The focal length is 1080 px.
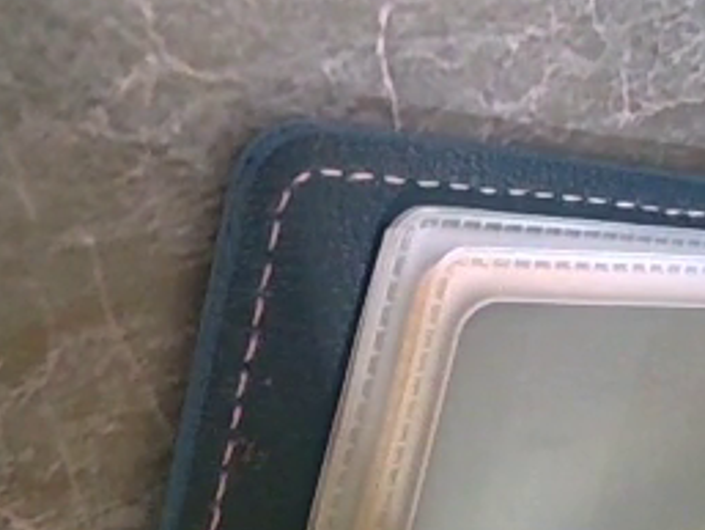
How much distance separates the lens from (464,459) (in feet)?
0.301

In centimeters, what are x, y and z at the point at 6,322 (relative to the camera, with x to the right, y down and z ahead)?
(-2.4, 0.4, 7.6)

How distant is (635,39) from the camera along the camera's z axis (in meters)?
0.091

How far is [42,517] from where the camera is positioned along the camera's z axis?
0.274 feet

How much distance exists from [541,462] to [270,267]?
3.3cm

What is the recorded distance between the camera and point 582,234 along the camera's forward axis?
8.9 cm

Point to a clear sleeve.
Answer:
(390, 325)

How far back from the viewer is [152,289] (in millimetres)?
80

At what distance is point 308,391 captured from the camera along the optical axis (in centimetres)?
8.4

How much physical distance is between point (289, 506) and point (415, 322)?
0.018 meters

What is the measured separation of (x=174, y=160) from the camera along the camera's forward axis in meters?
0.077

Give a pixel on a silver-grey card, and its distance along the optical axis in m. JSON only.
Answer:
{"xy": [651, 465], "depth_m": 0.101}

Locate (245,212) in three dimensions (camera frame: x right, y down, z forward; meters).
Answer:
(-0.008, -0.004, 0.077)

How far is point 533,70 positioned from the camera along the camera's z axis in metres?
0.088

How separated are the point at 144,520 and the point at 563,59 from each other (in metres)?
0.051
